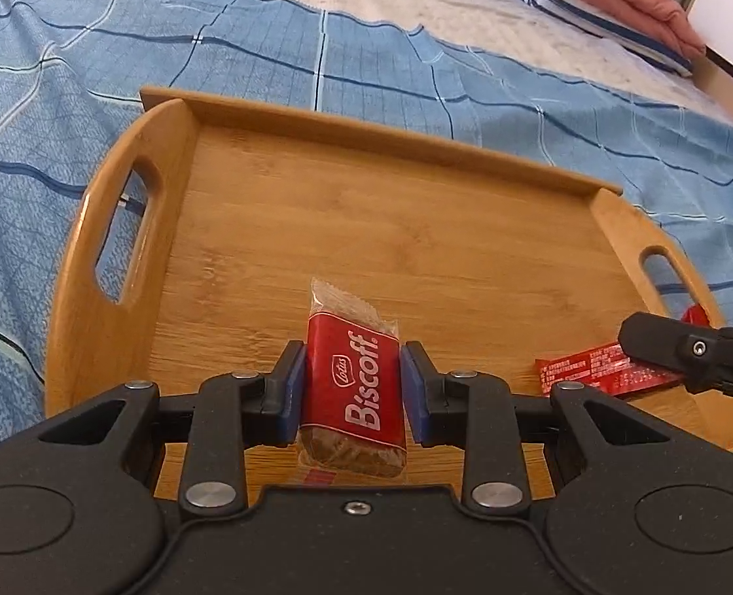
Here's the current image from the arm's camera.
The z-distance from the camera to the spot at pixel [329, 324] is 6.0 inches.
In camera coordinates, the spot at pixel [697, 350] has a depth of 4.5 inches.
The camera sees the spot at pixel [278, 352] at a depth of 7.7 inches.
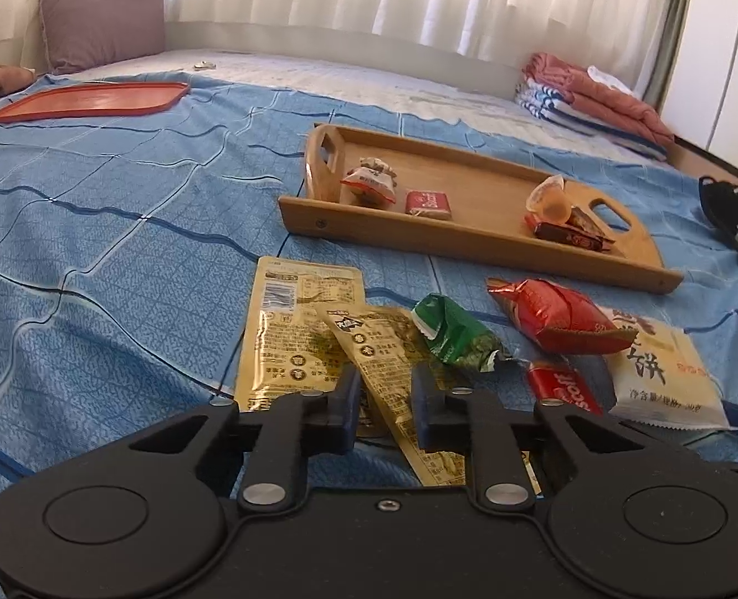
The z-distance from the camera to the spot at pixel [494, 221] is 14.4 inches.
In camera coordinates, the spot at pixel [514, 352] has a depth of 8.8 inches.
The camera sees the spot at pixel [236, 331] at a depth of 7.7 inches.
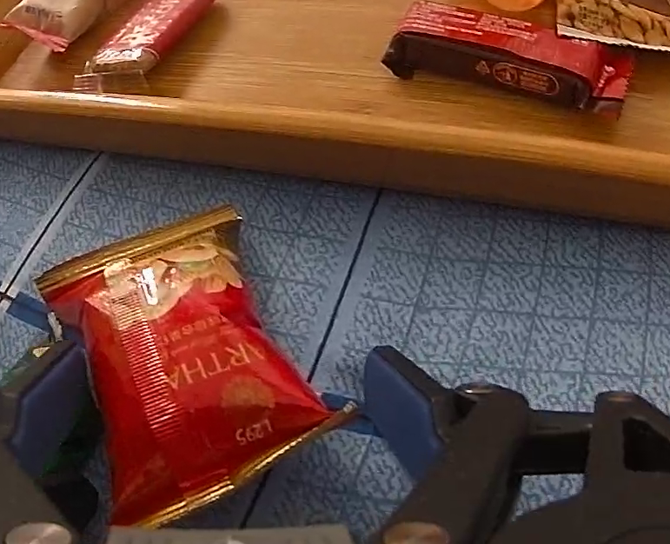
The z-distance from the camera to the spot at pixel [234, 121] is 7.7 inches.
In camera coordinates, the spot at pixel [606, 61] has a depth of 7.7 inches.
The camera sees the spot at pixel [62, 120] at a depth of 8.5 inches.
